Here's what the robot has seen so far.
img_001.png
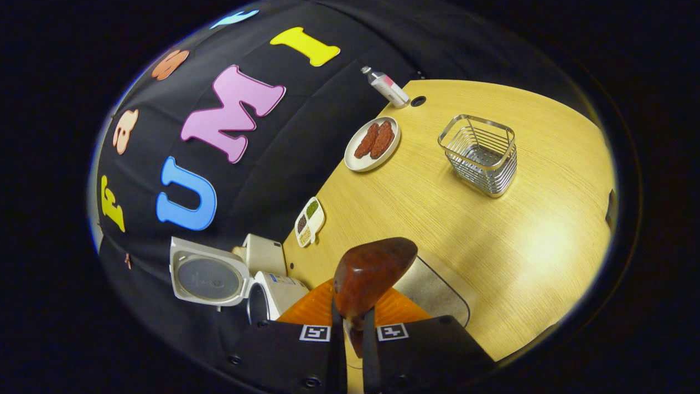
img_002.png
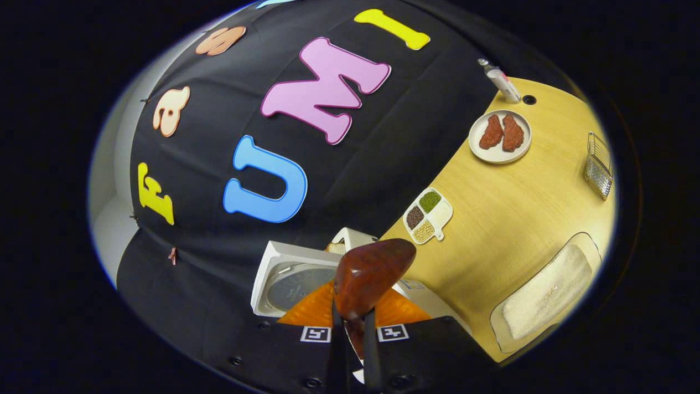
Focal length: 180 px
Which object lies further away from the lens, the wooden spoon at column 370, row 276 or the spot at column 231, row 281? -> the spot at column 231, row 281
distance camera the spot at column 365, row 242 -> 0.542 m
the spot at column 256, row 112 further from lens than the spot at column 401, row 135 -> no
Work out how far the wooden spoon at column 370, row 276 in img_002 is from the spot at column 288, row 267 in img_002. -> 0.235 m
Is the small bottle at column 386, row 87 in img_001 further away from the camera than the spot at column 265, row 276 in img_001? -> yes
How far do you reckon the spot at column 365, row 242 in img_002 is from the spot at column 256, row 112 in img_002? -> 0.586 m
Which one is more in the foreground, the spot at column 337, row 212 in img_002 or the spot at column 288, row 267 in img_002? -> the spot at column 288, row 267 in img_002
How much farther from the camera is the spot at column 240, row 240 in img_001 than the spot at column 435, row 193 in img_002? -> 0.166 m
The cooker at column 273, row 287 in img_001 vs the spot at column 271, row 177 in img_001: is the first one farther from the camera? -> no
